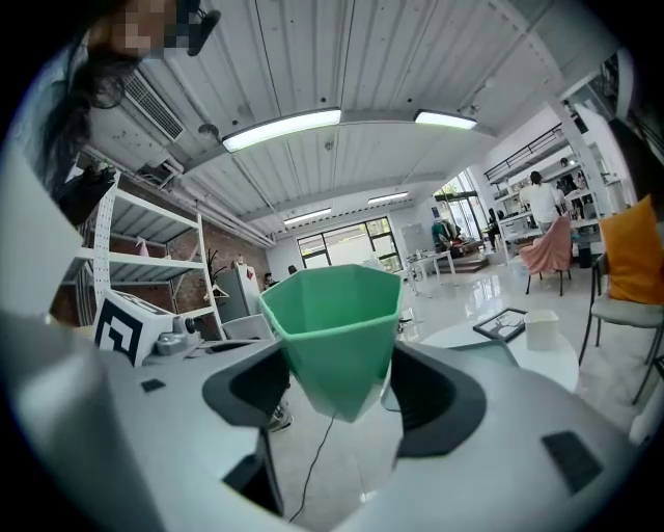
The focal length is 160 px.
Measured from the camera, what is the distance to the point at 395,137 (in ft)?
6.990

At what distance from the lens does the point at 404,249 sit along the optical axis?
475.5cm

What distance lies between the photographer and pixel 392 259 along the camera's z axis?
4.728 m

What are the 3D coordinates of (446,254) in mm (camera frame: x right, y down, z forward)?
(2277, -211, 2844)

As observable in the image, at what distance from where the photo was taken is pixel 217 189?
212.6 centimetres

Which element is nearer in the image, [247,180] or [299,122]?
[299,122]

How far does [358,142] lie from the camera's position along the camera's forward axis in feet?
6.999

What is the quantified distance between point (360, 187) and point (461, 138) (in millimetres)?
2488

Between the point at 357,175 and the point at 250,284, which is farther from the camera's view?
the point at 357,175

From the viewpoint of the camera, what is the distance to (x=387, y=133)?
2016 millimetres

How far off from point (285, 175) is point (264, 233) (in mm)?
2411

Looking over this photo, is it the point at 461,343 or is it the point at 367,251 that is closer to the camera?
the point at 461,343

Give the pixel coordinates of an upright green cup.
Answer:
(334, 333)

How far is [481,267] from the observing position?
3.109m

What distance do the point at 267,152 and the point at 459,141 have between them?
3704 millimetres

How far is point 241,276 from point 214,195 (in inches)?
63.53

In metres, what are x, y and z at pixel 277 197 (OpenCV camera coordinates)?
(-1.248, -1.412, 3.077)

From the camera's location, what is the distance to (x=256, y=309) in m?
2.223
